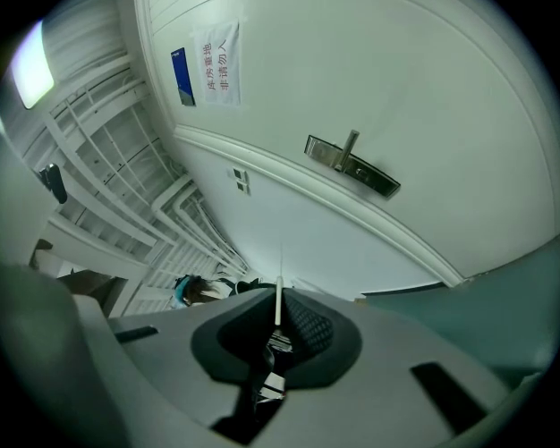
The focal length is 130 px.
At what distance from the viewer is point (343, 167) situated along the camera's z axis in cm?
38.9

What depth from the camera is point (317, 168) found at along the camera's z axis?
0.455 m

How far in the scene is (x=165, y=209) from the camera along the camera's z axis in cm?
107.5

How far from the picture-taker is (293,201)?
67.4 cm

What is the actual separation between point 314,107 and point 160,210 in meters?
1.363

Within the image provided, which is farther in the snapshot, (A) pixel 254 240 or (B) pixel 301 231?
(A) pixel 254 240

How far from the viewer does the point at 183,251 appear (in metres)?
1.857

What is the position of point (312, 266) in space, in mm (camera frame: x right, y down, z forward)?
(337, 444, 1336)

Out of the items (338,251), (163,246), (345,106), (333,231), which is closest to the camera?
(345,106)

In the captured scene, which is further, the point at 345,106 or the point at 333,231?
the point at 333,231

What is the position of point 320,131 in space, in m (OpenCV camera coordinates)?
(0.120, -0.274, 0.342)

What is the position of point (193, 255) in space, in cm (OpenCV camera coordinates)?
(-153.0, 55.7, 212.6)

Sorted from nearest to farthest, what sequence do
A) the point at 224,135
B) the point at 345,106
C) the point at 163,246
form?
the point at 345,106 < the point at 224,135 < the point at 163,246

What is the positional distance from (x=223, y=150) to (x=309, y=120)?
18.11 inches

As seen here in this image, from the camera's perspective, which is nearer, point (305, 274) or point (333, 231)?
point (333, 231)

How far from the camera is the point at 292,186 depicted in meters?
0.556

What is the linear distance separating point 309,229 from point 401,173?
1.856 feet

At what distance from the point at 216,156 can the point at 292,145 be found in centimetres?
49.1

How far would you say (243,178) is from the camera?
72.0cm

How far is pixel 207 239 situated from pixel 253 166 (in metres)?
1.704

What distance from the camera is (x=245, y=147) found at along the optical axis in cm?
53.5

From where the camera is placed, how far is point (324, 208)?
23.51 inches

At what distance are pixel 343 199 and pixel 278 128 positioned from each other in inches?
13.85
